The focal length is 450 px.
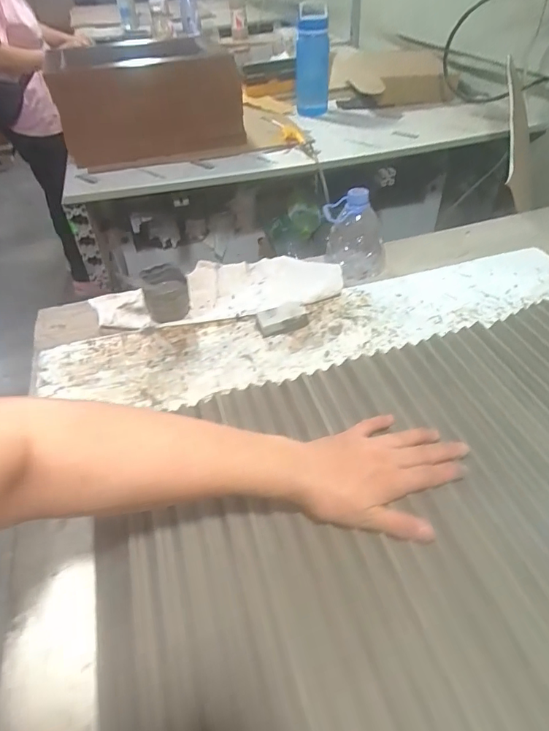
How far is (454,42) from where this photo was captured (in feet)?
4.443

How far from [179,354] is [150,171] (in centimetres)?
84.6

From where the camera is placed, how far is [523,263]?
0.757m

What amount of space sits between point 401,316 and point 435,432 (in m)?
0.279

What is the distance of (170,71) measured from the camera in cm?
120.0

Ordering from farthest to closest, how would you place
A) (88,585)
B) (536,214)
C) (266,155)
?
(266,155), (536,214), (88,585)

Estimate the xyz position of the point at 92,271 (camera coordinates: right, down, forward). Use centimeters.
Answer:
(-53.0, -27.5, 131.8)

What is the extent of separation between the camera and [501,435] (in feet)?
1.414

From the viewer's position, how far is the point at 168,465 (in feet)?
0.979

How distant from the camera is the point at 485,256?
0.791 metres

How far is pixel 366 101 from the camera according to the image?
1.502 m

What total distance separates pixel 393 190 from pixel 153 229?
88.8 cm

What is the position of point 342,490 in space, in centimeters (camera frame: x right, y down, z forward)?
(5.4, 10.0, 36.0)

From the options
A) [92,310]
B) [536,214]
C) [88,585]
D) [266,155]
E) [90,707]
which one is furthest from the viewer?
[266,155]

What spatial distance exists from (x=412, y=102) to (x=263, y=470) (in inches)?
60.82

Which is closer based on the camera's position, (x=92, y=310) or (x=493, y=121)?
(x=92, y=310)

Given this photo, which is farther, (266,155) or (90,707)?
(266,155)

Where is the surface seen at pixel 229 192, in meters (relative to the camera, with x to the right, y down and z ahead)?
(-0.149, -0.575, 1.506)

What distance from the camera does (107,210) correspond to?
1386 millimetres

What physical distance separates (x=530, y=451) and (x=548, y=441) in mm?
23

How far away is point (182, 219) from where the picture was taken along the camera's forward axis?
1.551m

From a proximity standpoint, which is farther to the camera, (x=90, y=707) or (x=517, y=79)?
(x=517, y=79)

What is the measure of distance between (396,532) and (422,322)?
37.4 cm
